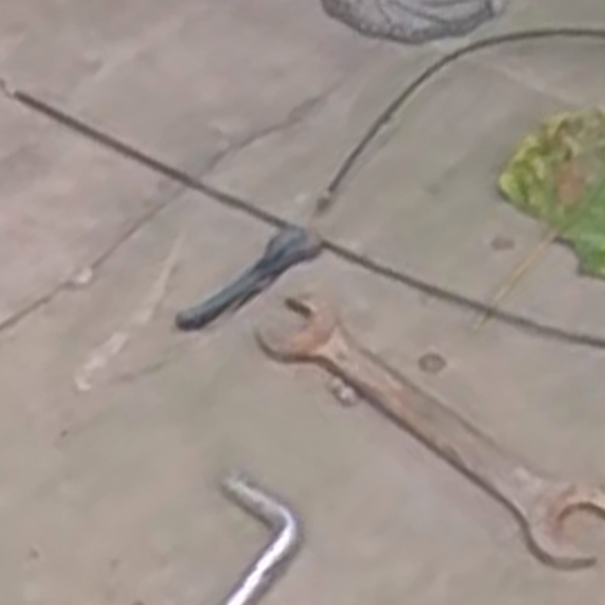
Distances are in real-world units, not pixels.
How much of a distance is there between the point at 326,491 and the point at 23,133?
16.18 inches

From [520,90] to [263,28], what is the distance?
0.698ft

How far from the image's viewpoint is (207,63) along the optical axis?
124.3 centimetres

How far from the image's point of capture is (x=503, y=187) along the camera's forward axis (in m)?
1.143

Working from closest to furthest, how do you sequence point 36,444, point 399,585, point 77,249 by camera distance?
point 399,585 < point 36,444 < point 77,249

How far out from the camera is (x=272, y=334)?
3.413 ft

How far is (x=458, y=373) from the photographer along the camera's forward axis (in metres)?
1.029

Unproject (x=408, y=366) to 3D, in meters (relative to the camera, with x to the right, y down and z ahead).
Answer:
(0.070, 0.042, 1.034)

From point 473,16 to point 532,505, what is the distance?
0.473 meters

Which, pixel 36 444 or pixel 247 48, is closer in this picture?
pixel 36 444

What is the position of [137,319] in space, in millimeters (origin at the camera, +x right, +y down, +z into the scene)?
(-109, 11, 1062)

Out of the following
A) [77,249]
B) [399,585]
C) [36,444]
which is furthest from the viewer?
[77,249]

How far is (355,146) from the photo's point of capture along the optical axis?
118.3cm

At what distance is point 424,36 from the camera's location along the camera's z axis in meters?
1.258

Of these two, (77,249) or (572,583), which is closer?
(572,583)

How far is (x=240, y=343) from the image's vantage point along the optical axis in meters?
1.039

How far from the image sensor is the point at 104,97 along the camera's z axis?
120.6 cm

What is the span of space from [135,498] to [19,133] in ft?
1.173

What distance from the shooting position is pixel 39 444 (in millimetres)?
987

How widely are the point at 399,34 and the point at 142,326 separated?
35.8 centimetres

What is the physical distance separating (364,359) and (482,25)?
35.6 centimetres

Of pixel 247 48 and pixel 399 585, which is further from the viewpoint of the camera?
pixel 247 48

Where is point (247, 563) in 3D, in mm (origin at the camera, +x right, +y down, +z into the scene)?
(-31, 149, 902)
